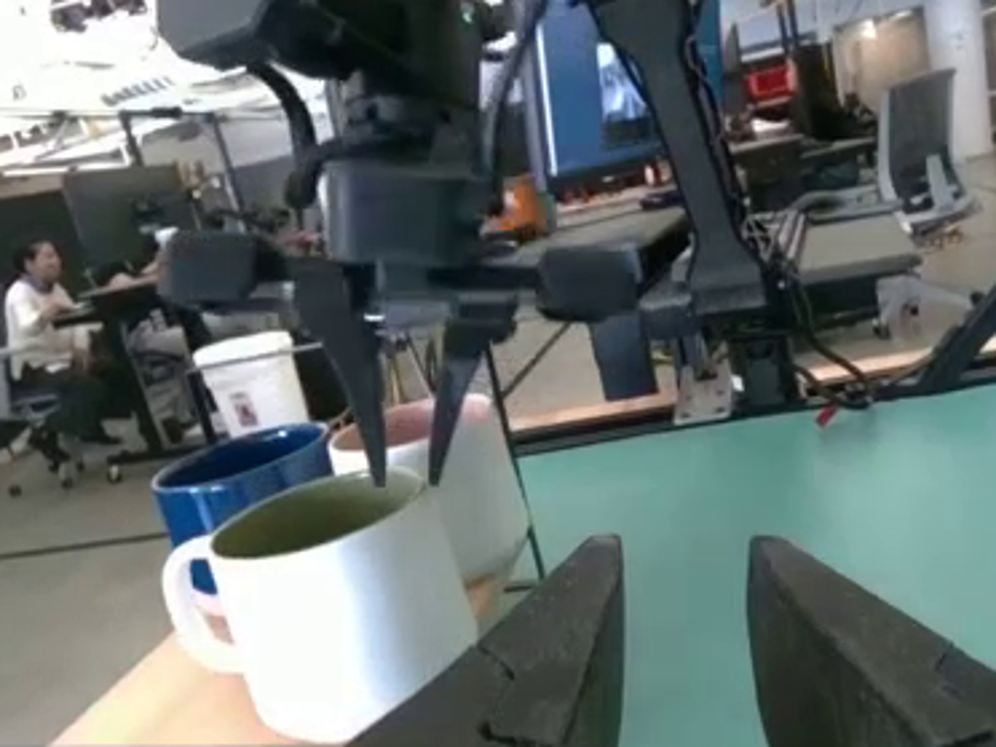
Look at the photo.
Query: If you stood behind the camera looking the way it points, which hand would be on the side of the white mug at pixel 346,622: left or right?
Result: left
Query: If the gripper slid straight sideways into the white mug at pixel 346,622, which side of the white mug at pixel 346,622, as the camera sees it, would not take the hit, right or left?
Result: left
